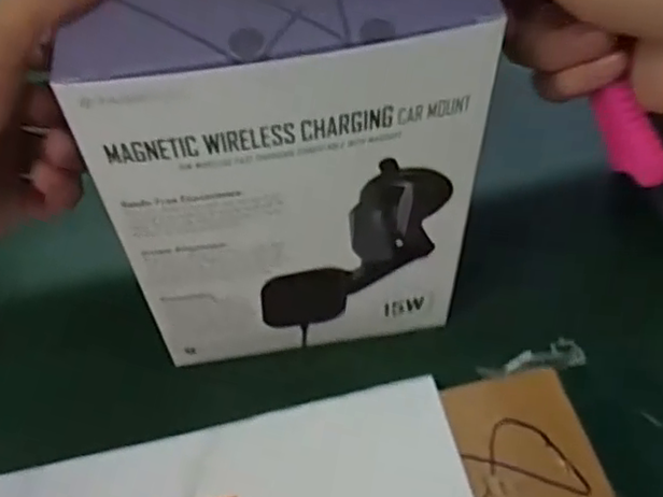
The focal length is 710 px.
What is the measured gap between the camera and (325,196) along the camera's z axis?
11.39 inches

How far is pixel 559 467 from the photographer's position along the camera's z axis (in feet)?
1.089

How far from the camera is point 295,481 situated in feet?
1.080

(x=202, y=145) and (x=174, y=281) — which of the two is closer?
(x=202, y=145)

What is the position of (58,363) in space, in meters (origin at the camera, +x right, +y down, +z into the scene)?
(-0.167, 0.070, 0.427)

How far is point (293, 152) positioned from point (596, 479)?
20.4cm

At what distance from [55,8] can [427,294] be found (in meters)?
0.221

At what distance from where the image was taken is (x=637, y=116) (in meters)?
0.282

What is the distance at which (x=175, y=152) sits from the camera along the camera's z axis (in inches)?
10.11

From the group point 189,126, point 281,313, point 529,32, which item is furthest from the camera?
point 281,313

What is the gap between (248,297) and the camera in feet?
1.112

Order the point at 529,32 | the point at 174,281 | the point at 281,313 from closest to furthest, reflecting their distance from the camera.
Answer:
the point at 529,32
the point at 174,281
the point at 281,313

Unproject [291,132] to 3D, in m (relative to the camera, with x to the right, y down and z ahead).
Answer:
(-0.015, -0.042, 0.258)

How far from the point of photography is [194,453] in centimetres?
33.9

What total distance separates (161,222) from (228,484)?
0.429 ft

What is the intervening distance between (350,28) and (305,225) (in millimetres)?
93

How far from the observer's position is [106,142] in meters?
0.249

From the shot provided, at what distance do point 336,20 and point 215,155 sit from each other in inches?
2.52

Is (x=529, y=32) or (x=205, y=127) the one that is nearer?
(x=205, y=127)

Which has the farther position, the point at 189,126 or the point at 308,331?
the point at 308,331

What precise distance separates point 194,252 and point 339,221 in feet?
0.209

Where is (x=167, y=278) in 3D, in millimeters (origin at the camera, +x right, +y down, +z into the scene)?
(-74, 13, 318)

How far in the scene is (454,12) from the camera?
240mm
